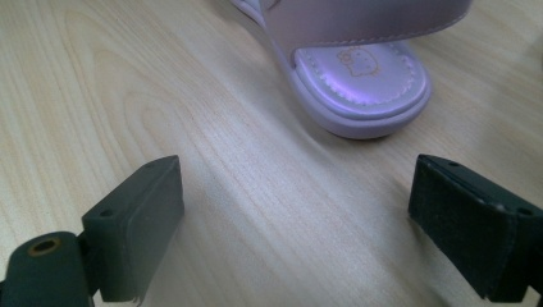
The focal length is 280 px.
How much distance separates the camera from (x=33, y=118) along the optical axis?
0.123 metres

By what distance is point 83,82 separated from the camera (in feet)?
0.436

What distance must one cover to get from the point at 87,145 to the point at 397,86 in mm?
128

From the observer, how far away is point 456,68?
134 millimetres

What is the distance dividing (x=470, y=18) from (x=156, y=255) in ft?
0.619

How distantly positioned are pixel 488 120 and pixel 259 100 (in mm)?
100

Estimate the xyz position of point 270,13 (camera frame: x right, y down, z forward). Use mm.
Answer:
(0, -50, 100)

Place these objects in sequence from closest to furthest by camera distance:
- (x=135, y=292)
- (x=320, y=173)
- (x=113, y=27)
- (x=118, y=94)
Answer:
(x=135, y=292) → (x=320, y=173) → (x=118, y=94) → (x=113, y=27)

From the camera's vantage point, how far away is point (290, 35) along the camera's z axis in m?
0.095

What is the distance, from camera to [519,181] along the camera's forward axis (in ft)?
0.346

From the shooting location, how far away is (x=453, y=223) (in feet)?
0.232

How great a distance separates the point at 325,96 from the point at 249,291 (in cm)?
7.4

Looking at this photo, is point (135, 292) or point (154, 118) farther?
point (154, 118)

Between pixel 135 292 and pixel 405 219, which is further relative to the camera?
pixel 405 219

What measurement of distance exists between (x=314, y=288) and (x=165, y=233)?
50 millimetres

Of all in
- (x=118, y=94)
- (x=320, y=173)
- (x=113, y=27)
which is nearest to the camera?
(x=320, y=173)

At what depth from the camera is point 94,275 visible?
0.058 meters

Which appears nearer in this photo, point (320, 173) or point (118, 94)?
point (320, 173)

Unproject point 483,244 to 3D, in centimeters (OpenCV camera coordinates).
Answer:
(4.8, 2.1, 6.3)

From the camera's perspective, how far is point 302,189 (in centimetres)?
10.5

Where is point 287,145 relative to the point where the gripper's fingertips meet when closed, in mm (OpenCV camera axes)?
(-2, -10, 2)

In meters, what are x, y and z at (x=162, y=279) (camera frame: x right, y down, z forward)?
(-0.036, 0.041, 0.091)

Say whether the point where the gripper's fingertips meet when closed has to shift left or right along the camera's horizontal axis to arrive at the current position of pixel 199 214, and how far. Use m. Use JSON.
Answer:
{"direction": "left", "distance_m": 0.035}

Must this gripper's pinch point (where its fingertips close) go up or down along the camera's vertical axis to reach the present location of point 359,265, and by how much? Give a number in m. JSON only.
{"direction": "down", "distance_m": 0.031}

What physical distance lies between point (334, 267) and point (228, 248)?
0.036 metres

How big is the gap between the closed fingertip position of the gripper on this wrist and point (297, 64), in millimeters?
43

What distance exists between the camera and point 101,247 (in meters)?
0.057
